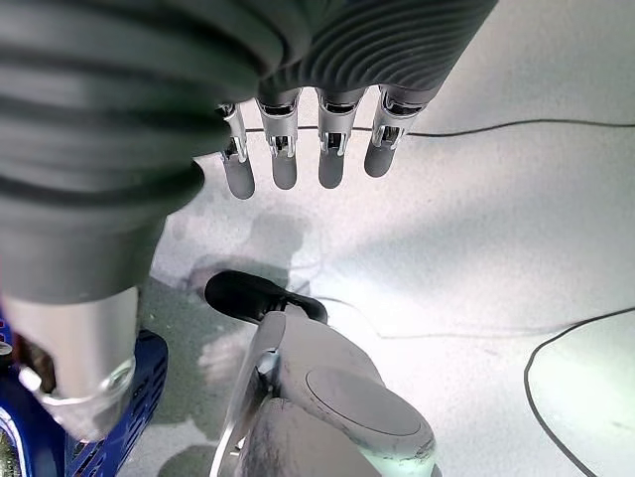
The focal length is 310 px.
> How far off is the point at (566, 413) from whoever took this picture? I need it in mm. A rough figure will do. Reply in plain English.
The camera is 550 millimetres from the point at (566, 413).
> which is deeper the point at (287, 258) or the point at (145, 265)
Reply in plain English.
It would be the point at (287, 258).
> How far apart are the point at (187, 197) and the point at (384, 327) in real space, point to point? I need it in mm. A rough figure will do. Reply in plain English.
I'd say 519 millimetres.
